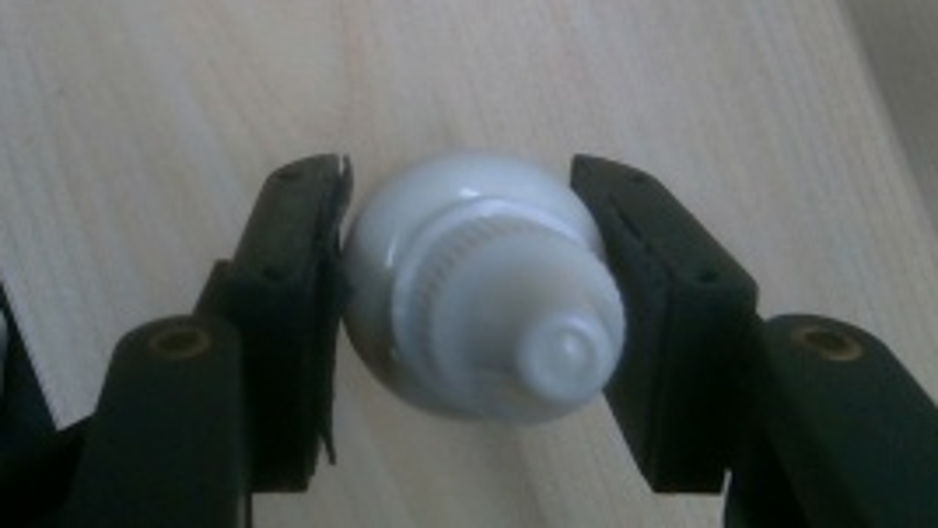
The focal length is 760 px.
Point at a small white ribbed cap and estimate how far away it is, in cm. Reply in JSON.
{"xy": [484, 284], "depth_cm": 7.3}
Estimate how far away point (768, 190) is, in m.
0.14
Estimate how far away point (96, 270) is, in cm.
13.1
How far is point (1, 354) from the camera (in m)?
0.21
